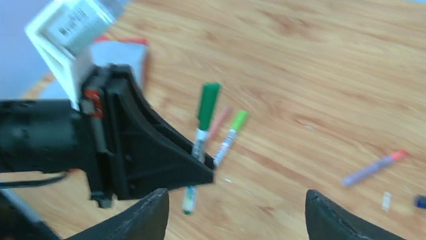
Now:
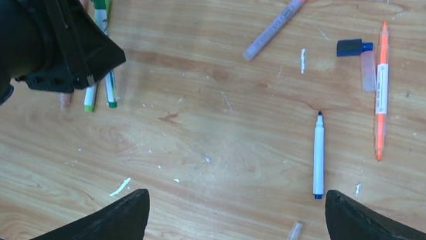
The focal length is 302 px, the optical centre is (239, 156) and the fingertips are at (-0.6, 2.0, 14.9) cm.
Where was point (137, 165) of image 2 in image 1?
[227, 237]
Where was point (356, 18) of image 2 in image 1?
out of view
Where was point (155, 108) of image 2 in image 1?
[257, 197]
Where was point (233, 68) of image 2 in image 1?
[329, 189]
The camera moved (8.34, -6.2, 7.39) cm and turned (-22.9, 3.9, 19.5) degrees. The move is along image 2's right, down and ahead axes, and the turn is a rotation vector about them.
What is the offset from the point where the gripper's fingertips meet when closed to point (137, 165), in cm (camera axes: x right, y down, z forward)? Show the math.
Match in image 1: (227, 237)
Lens distortion: small
Without the rotation = (227, 237) rotated by (22.9, -3.9, -19.5) degrees = (214, 119)
Disparity in x = 214 − 137 = 77 px
Pixels from centre = 214 − 239 = -25 px
Depth = (focal length × move right − pixels from centre × move ahead) ÷ disparity = (302 × 8.34 − (-25) × 7.39) ÷ 77 = (2518.68 − (-184.75)) ÷ 77 = 2703.43 ÷ 77 = 35.1 cm
Right of the camera = (x − centre x) × depth ÷ focal length = (137 − 239) × 35.1 ÷ 302 = -11.9 cm
Down from the camera = (y − centre y) × depth ÷ focal length = (165 − 156) × 35.1 ÷ 302 = 1.0 cm
Offset = (right, down, depth) − fingertips = (-11.9, 1.0, 35.1) − (-0.6, 2.0, 14.9) = (-11.3, -1.0, 20.2) cm
Between the fingers? no
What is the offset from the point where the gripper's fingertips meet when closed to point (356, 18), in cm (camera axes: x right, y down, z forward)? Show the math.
Match in image 1: out of view, so can't triangulate
Depth ≈ 30.4 cm
Right of the camera ≈ 11.9 cm
Down from the camera ≈ -14.1 cm
Offset = (right, down, depth) − fingertips = (11.9, -14.1, 30.4) − (-0.6, 2.0, 14.9) = (12.5, -16.1, 15.5) cm
Between the fingers? no
